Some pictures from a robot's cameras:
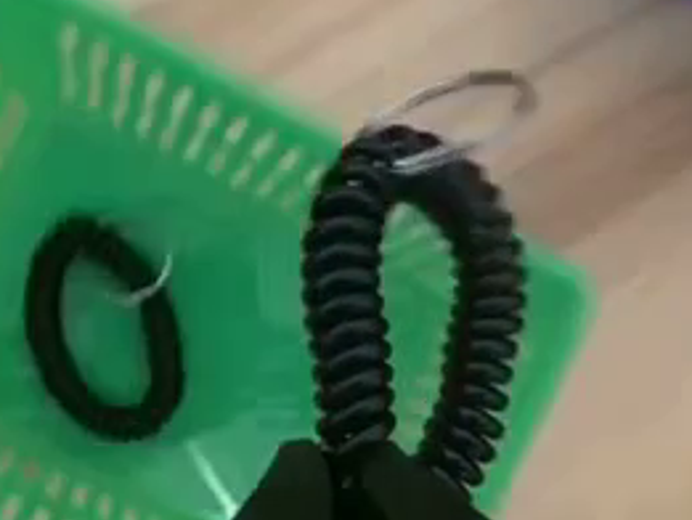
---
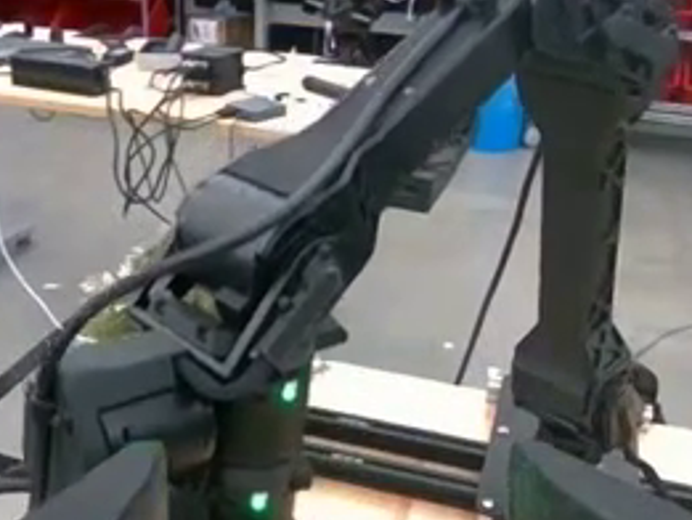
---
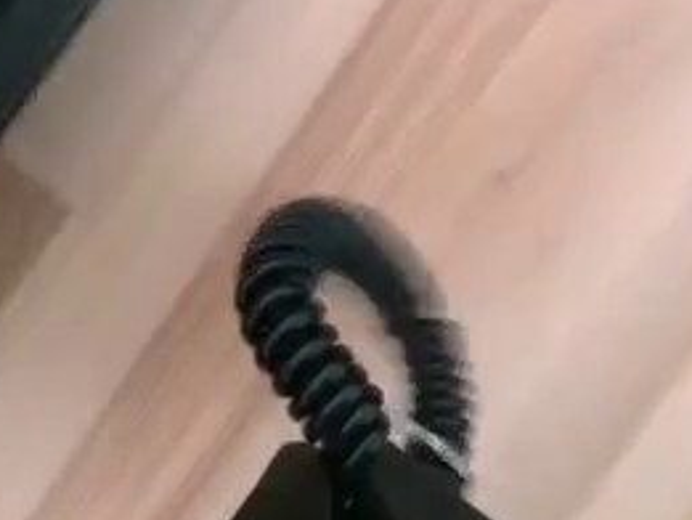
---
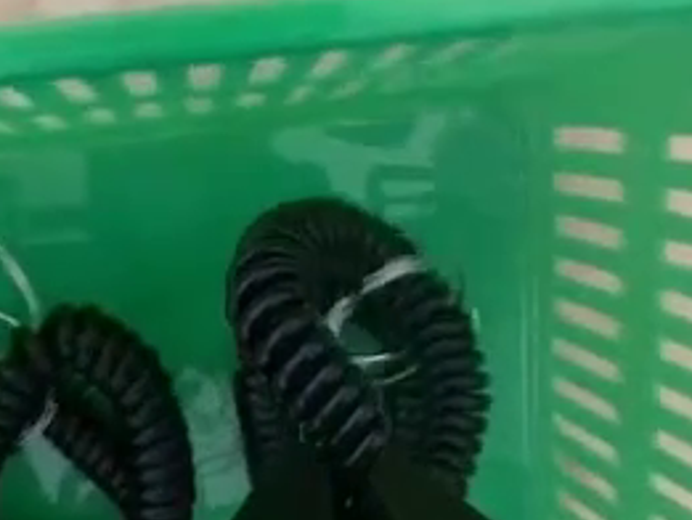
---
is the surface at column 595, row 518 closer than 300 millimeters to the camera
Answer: Yes.
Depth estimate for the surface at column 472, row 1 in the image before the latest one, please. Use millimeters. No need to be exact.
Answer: 141 millimeters.
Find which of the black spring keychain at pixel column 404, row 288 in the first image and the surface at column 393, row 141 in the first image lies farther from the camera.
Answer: The black spring keychain at pixel column 404, row 288 in the first image.
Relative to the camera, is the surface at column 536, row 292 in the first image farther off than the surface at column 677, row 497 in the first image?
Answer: No.
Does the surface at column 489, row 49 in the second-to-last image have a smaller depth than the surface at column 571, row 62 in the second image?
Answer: Yes.
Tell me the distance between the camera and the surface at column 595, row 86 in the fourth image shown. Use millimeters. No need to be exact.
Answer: 126 millimeters.
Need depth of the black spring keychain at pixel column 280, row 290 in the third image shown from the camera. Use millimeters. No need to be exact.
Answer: 115 millimeters.
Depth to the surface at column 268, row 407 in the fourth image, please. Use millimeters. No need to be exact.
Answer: 111 millimeters.
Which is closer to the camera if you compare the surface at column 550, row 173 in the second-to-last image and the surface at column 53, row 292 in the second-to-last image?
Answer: The surface at column 53, row 292 in the second-to-last image.
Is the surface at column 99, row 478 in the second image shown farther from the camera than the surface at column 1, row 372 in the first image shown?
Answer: No.
